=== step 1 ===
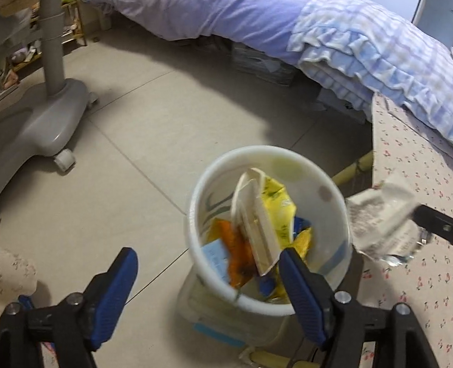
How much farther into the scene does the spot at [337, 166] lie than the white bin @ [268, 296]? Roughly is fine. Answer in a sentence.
The front-to-back separation from the white bin @ [268, 296] back to the spot at [337, 166] is 0.51 meters.
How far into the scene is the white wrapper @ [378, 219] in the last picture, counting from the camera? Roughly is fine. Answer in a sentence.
The white wrapper @ [378, 219] in the last picture has a depth from the camera of 0.15 meters.
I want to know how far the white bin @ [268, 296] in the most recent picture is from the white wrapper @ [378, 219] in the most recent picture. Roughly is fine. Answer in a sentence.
The white wrapper @ [378, 219] in the most recent picture lies at a distance from the white bin @ [268, 296] in the most recent picture of about 0.12 meters.
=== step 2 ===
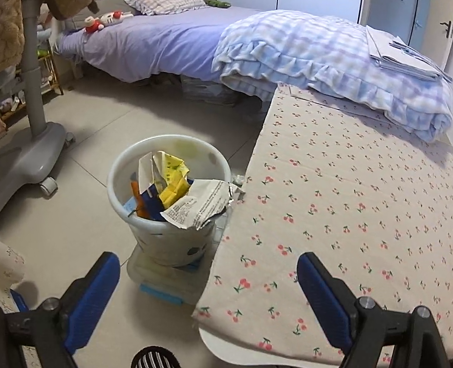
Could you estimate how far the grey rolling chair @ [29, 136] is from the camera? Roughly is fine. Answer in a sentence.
In this image, the depth of the grey rolling chair @ [29, 136] is roughly 0.71 meters.
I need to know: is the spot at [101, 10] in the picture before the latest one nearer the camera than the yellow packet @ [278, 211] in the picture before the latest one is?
nope
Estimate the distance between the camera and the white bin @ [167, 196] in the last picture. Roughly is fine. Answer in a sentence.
The white bin @ [167, 196] in the last picture sits 0.29 meters from the camera.
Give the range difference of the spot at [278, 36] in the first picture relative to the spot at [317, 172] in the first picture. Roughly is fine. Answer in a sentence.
Along the viewing axis, the spot at [278, 36] in the first picture lies beyond the spot at [317, 172] in the first picture by 0.28 meters.
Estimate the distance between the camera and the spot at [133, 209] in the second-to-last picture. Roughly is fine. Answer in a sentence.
The camera sees the spot at [133, 209] in the second-to-last picture at a depth of 0.53 meters.
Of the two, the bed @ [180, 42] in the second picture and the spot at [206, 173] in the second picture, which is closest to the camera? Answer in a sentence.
Comparing the bed @ [180, 42] in the second picture and the spot at [206, 173] in the second picture, the smaller distance from the camera belongs to the spot at [206, 173] in the second picture.
